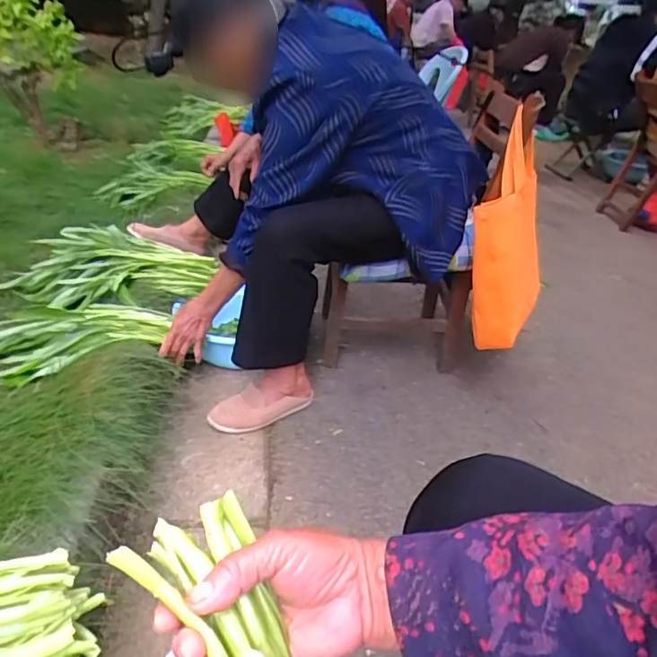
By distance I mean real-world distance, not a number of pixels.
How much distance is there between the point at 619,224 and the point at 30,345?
7.265ft

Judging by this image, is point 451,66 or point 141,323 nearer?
point 141,323

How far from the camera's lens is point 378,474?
1.06 m

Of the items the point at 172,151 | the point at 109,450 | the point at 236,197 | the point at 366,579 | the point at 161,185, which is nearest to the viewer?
the point at 366,579

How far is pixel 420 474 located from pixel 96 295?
83.3cm

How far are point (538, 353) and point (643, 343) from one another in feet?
1.19

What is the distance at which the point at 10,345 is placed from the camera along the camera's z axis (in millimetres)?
1160

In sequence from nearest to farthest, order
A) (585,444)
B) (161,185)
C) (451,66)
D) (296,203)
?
(296,203)
(585,444)
(451,66)
(161,185)

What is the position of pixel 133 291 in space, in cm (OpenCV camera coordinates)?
(-45.0, -8.6, 127.6)

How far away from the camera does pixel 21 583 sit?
0.55 meters

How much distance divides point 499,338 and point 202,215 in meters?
0.86

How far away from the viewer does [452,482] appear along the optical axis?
0.42 m

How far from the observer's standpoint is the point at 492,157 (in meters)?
1.27

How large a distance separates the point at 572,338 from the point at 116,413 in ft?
4.08

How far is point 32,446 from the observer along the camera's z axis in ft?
2.75

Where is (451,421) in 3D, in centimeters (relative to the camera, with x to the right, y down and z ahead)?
(26.7, 20.3, 120.7)

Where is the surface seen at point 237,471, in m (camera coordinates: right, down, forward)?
(-0.175, 0.275, 1.062)

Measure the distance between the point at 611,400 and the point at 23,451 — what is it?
1243 mm

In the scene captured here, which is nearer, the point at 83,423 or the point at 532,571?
the point at 532,571

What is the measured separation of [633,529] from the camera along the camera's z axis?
29.5cm

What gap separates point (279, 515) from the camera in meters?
0.97

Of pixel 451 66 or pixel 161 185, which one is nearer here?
pixel 451 66

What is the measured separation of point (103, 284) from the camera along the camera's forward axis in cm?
131.0
